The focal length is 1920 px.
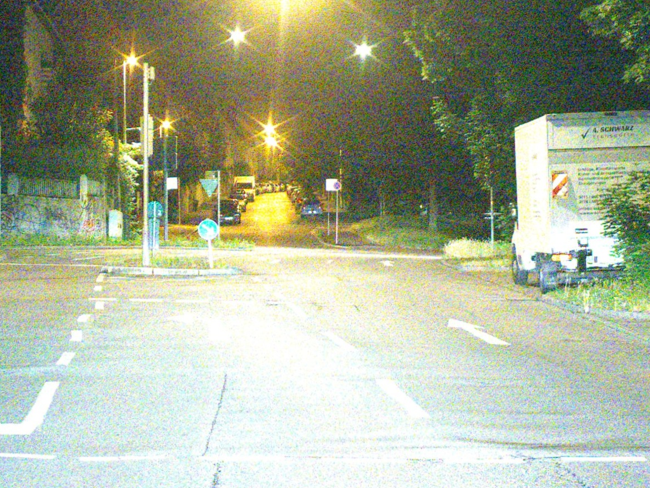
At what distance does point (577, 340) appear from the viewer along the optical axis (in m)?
22.5

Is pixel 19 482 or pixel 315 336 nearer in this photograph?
pixel 19 482

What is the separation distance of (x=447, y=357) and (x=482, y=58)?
86.6 ft

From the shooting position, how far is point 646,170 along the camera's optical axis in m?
31.6

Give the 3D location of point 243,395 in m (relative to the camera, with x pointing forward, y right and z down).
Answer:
(15.42, -0.66, 1.21)

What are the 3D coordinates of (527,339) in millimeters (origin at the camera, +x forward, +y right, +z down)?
(22572, 2378, 1118)

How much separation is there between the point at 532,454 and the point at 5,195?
58469 millimetres

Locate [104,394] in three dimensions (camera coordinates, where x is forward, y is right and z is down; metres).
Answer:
(15.36, -1.77, 1.20)

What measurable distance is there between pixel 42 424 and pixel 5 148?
67.7 m

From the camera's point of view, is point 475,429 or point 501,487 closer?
point 501,487

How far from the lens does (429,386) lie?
16.4 m

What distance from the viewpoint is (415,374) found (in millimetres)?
17364

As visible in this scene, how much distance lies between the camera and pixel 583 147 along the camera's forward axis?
31625 mm

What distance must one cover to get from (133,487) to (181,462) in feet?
3.49

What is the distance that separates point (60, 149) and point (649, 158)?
43407 millimetres

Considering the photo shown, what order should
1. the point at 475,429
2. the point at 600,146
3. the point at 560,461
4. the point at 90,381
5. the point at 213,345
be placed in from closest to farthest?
the point at 560,461 < the point at 475,429 < the point at 90,381 < the point at 213,345 < the point at 600,146

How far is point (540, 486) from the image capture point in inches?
414

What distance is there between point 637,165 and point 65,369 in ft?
53.8

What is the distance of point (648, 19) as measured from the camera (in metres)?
26.9

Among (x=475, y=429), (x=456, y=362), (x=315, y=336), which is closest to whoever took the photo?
(x=475, y=429)

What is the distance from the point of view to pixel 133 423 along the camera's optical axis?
43.8ft

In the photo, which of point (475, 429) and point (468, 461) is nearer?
point (468, 461)

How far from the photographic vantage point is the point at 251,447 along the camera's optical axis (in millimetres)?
12068
